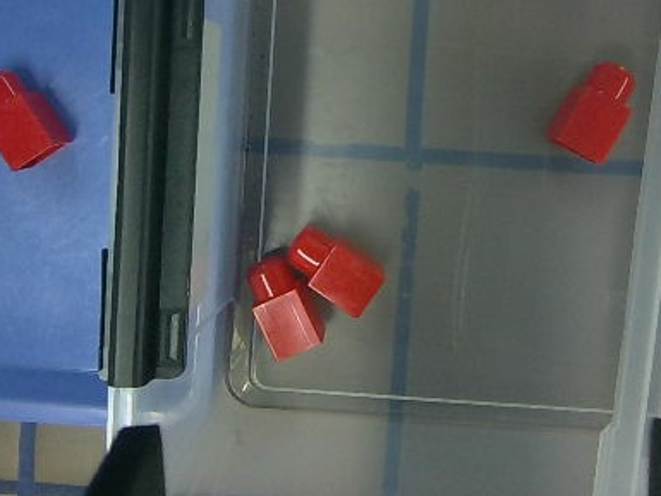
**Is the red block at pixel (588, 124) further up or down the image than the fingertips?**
In the image, the red block at pixel (588, 124) appears further up.

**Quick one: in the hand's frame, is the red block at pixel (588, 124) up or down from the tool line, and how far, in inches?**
Move the gripper 1.6 inches up.

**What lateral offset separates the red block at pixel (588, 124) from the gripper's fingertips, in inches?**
Maybe 4.9 inches to the right.

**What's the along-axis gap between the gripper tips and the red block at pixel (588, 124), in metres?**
0.296 metres forward.

